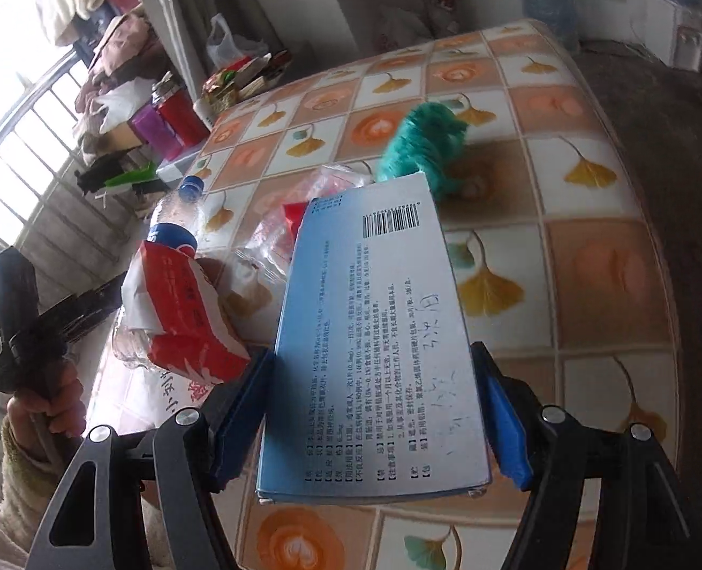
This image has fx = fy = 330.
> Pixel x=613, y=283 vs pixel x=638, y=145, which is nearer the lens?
pixel x=613, y=283
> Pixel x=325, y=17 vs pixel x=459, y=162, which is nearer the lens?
pixel x=459, y=162
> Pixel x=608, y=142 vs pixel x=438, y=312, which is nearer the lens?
pixel x=438, y=312
